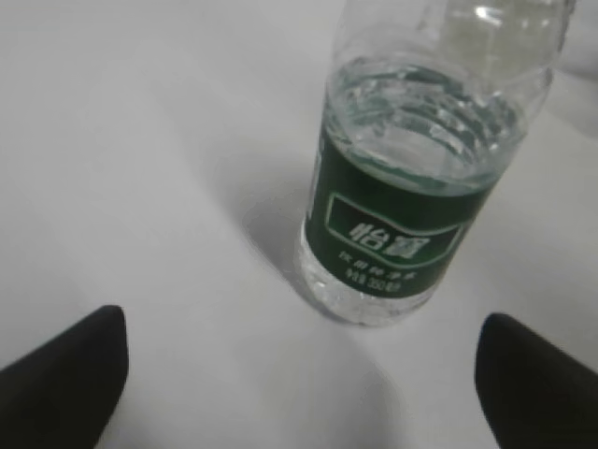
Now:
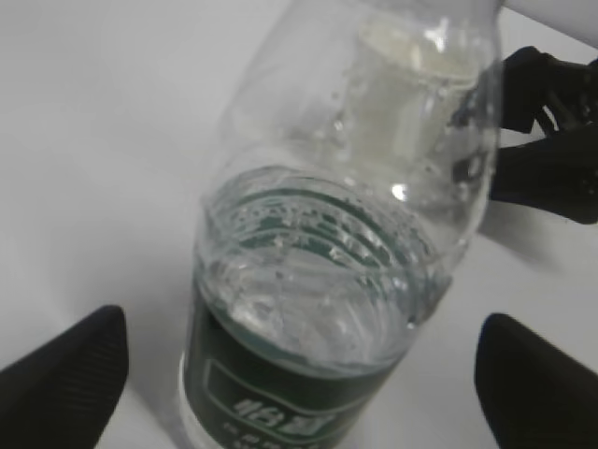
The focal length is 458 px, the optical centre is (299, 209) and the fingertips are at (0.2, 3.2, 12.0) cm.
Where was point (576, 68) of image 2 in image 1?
out of view
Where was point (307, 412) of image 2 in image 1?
[408, 231]
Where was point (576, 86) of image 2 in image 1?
out of view
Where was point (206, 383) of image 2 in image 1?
[328, 218]
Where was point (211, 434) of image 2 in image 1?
[329, 268]
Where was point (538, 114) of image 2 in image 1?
out of view
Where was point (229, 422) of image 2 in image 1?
[344, 250]
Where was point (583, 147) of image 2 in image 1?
out of view
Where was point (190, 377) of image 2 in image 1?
[312, 225]
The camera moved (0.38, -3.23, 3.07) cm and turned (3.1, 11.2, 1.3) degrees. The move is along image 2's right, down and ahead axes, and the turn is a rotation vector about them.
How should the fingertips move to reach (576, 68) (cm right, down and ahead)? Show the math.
Match in image 1: out of view, so can't triangulate
Depth ≈ 28.8 cm
Right of the camera ≈ 17.2 cm
Down from the camera ≈ -8.7 cm
Offset = (right, down, depth) - fingertips = (17.2, -8.7, 28.8) - (0.2, 3.2, 12.0) = (17.0, -11.9, 16.8) cm
Between the fingers? no
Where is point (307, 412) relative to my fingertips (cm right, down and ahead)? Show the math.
Match in image 1: (408, 231)
Lens distortion: small
Without the rotation = (408, 231) rotated by (-3.1, -11.2, -1.3) degrees = (317, 254)
Disparity in y = 254 - 412 = -158 px
Pixels from centre = 254 - 209 = 45 px
Depth = (focal length · move down - pixels from centre · move ahead) / disparity = (458 · (-3.23) - 45 · 3.07) / (-158) = (-1479.34 - 138.15) / (-158) = -1617.49 / (-158) = 10.2 cm
Right of the camera = (x - centre x) · depth / focal length = (307 - 299) · 10.2 / 458 = 0.2 cm
Down from the camera = (y - centre y) · depth / focal length = (412 - 209) · 10.2 / 458 = 4.5 cm
Offset = (right, down, depth) - fingertips = (0.2, 4.5, 10.2) - (0.2, 3.2, 12.0) = (0.0, 1.3, -1.8) cm
Between the fingers? yes
